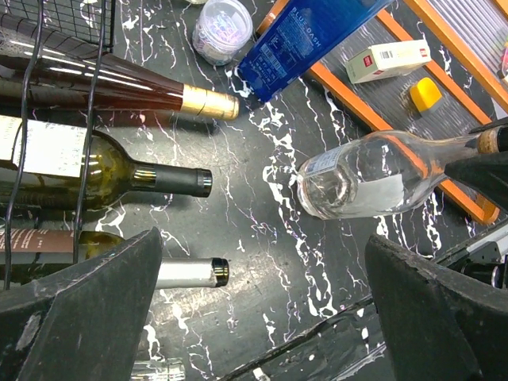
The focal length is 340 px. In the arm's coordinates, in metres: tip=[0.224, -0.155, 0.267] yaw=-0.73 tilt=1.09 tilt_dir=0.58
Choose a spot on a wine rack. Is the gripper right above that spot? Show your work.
Wine rack: at (82, 17)
Spot straight below the gripper: (158, 240)
Offset right in the picture ≈ -0.093 m
Offset up in the picture ≈ 0.236 m
Picture right, in the arm's axes = (cos(yaw), sin(yaw)) = (cos(-0.73), sin(-0.73)) = (0.745, -0.667)
Picture up, in the arm's axes = (-sin(yaw), cos(yaw)) = (0.667, 0.745)
Move = offset right · picture right + offset up · picture up = -0.093 · (0.745, -0.667) + 0.236 · (0.667, 0.745) = (0.088, 0.238) m
Goal = tip + move = (0.224, -0.155) + (0.088, 0.238) = (0.312, 0.083) m
Distance to move = √(0.088² + 0.238²) = 0.254 m
Lined up (within 0.02 m)? 0.254 ≥ 0.02, so no
